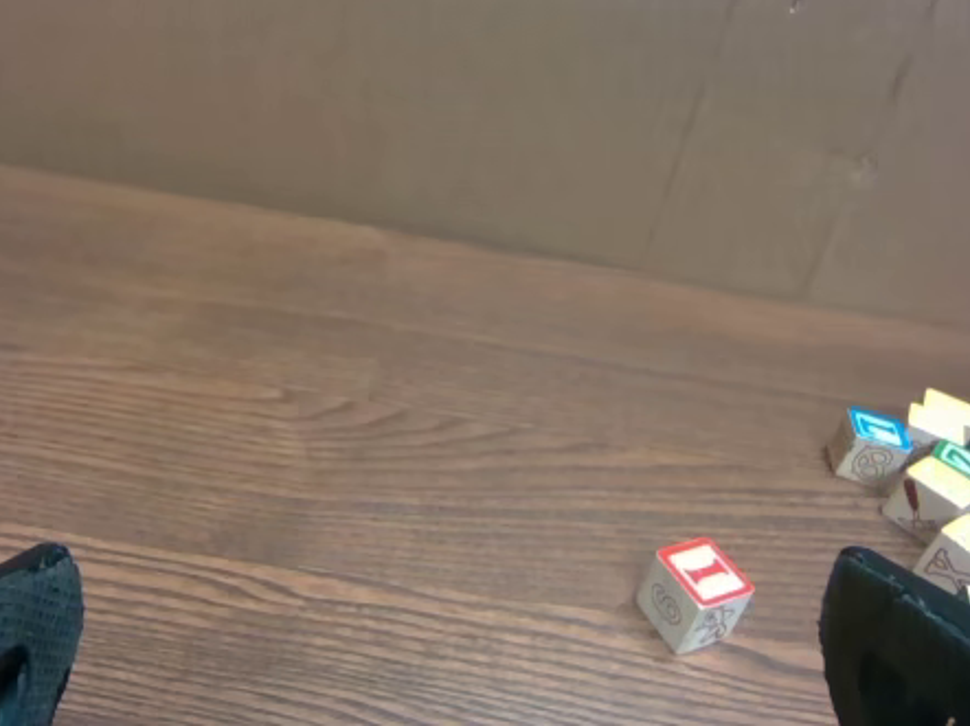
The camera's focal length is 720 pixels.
The remaining forward travel before the fingers are even with the pale cube at (694, 593) is 0.14 metres.
Centering the tool tip on the pale cube at (694, 593) calls for a sideways translation of 0.10 metres to the right.
Aligning the fingers with the pale cube at (694, 593), as seen in the wrist camera, takes a vertical move of 0.14 metres down.
